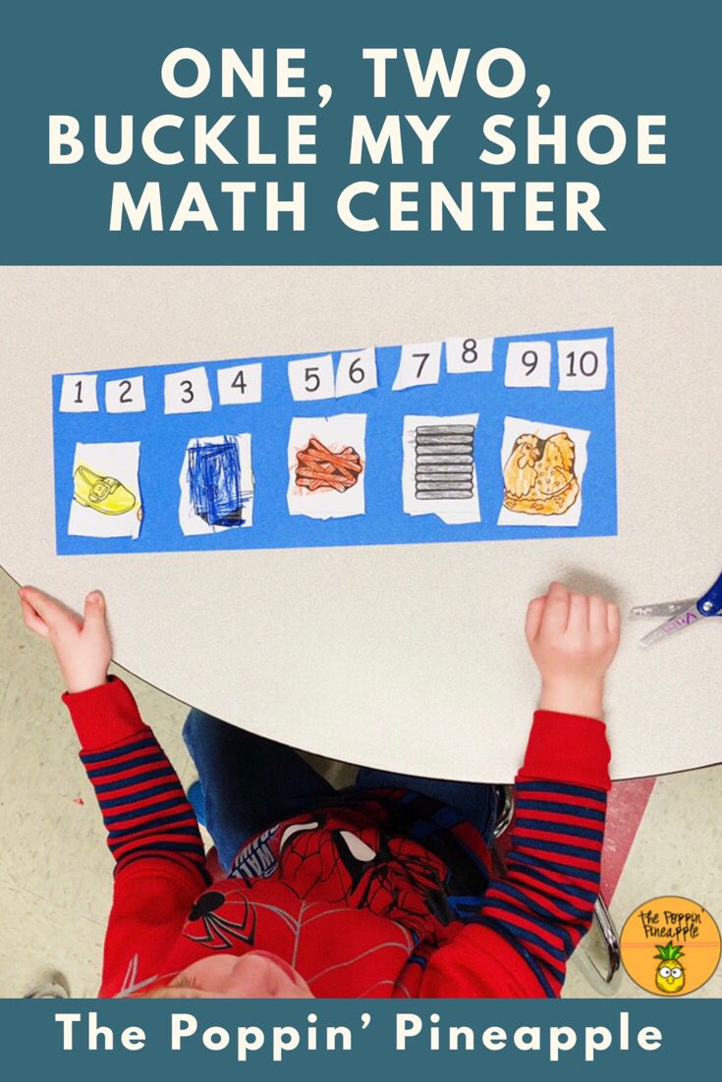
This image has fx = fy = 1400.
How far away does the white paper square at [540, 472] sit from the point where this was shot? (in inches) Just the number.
43.6
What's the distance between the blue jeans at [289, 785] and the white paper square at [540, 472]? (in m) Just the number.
0.402
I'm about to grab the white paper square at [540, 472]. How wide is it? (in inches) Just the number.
2.6
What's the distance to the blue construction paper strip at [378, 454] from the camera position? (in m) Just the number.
1.126
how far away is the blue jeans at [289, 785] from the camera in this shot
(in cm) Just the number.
130.4
